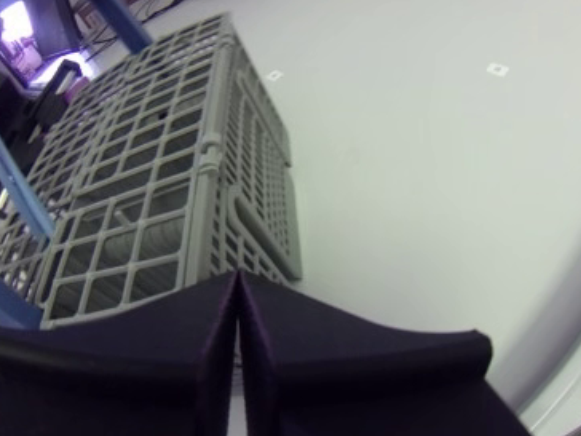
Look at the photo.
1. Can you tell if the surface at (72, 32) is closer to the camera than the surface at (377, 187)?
No
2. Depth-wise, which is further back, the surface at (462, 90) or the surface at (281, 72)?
The surface at (281, 72)
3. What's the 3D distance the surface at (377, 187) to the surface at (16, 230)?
21.9 centimetres
